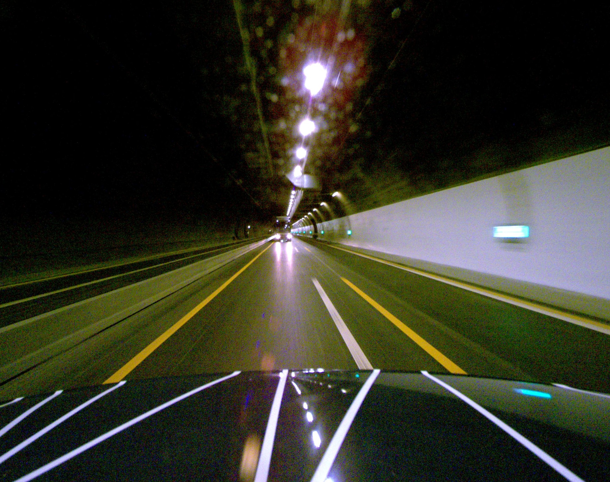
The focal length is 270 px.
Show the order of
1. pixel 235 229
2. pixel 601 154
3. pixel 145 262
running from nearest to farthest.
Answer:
pixel 601 154, pixel 145 262, pixel 235 229

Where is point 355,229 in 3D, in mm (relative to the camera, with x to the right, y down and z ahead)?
(4652, -1116, 25957)

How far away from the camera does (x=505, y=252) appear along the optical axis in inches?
331

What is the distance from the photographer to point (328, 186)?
26291 millimetres

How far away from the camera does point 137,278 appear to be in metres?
9.96

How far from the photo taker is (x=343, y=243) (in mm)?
29679

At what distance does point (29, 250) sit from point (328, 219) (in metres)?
33.5

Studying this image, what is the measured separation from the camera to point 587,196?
616cm

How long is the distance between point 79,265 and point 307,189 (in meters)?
17.0

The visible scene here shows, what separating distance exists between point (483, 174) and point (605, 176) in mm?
3061

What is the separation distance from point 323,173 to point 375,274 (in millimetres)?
14390

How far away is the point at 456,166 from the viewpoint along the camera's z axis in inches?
378

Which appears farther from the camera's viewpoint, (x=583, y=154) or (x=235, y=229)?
(x=235, y=229)

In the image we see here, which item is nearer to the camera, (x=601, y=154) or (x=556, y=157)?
(x=601, y=154)

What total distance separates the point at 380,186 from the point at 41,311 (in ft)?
51.5

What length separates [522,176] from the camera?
7.51 meters

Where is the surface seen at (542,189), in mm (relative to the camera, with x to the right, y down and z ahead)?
(5817, -1288, 7116)

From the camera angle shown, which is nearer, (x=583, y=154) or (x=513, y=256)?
(x=583, y=154)

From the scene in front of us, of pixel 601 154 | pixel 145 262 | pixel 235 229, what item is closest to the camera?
pixel 601 154

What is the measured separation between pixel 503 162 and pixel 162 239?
2219cm

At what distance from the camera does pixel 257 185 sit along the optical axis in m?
36.9

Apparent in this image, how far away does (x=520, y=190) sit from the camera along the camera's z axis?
25.3 feet

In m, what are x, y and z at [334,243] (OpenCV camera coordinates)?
(3.09, 0.24, 29.77)
